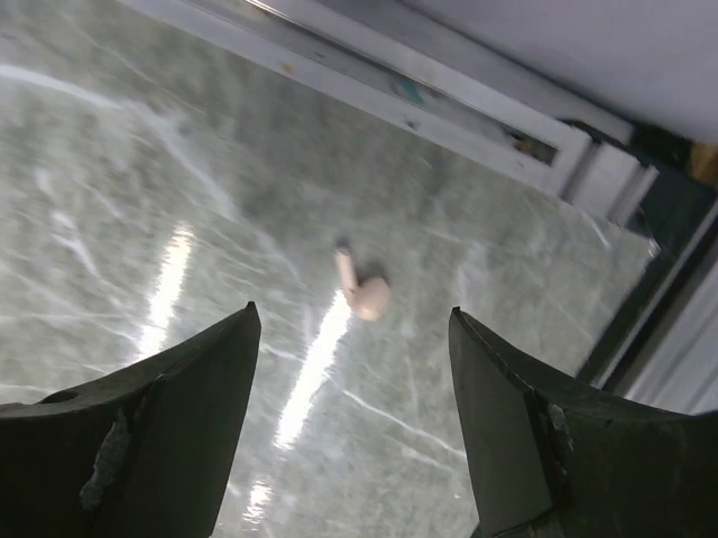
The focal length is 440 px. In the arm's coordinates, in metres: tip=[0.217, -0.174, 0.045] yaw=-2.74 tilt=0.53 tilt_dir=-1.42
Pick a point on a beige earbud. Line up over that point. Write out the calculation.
Beige earbud: pixel (367, 299)
Where the gripper would land: (342, 278)
Gap right in the picture ≈ 0.011 m
Gap up in the picture ≈ -0.010 m
Picture right, in the arm's axes = (cos(yaw), sin(yaw)) = (cos(-2.74), sin(-2.74)) = (-0.920, -0.391)
Picture up, in the arm's axes = (-sin(yaw), cos(yaw)) = (0.391, -0.920)
Move = gap right · picture right + gap up · picture up = 0.011 · (-0.920, -0.391) + (-0.010) · (0.391, -0.920) = (-0.014, 0.005) m
Target = tip + move = (0.217, -0.174) + (-0.014, 0.005) = (0.203, -0.169) m
Distance to move = √((-0.014)² + 0.005²) = 0.015 m
Lined up already (within 0.02 m)? 0.015 < 0.02, so yes
